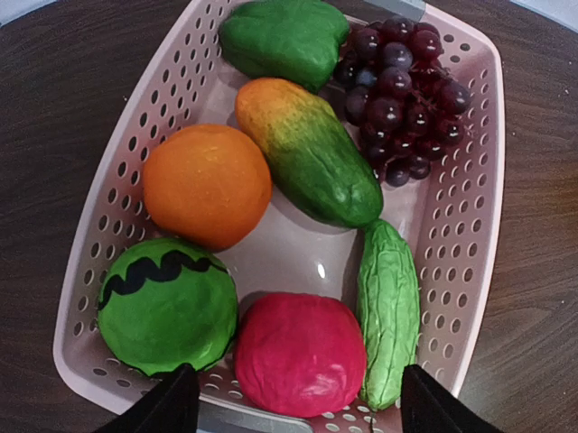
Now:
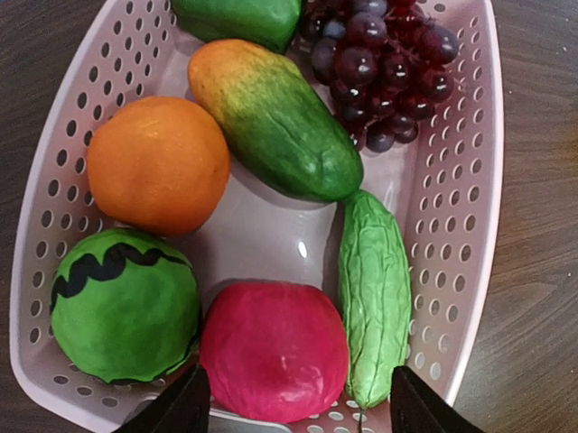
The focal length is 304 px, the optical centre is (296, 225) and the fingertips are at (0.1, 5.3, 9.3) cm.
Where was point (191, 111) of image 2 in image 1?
[242, 141]
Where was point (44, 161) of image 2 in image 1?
[108, 170]
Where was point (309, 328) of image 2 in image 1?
[337, 332]
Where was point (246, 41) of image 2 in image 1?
[288, 81]
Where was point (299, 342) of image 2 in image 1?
[329, 343]
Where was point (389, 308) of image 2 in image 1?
[401, 320]
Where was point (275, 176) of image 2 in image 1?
[310, 203]
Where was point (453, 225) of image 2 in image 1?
[458, 251]
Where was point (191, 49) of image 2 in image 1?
[231, 80]
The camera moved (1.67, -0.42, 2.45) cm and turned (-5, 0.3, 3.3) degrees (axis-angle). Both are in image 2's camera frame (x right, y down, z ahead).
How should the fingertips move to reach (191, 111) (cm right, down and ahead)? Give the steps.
Same point in image 1: (242, 141)
Lens distortion: too large to triangulate
Depth by eye ≈ 13.1 cm
Right of the camera ≈ -5.0 cm
Down from the camera ≈ -5.4 cm
From the fingertips = (right, down, depth) − fingertips = (-5.0, -5.4, 13.1) − (0.1, 5.3, 9.3) = (-5.1, -10.7, 3.8) cm
Would closing now pinch that exact spot? no
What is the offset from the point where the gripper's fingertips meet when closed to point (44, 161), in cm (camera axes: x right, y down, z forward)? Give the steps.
Same point in image 1: (108, 170)
Lens distortion: too large to triangulate
Depth by eye ≈ 10.0 cm
Right of the camera ≈ -11.1 cm
Down from the camera ≈ -2.8 cm
From the fingertips = (right, down, depth) − fingertips = (-11.1, -2.8, 10.0) − (0.1, 5.3, 9.3) = (-11.2, -8.1, 0.7) cm
Would closing now pinch that exact spot? no
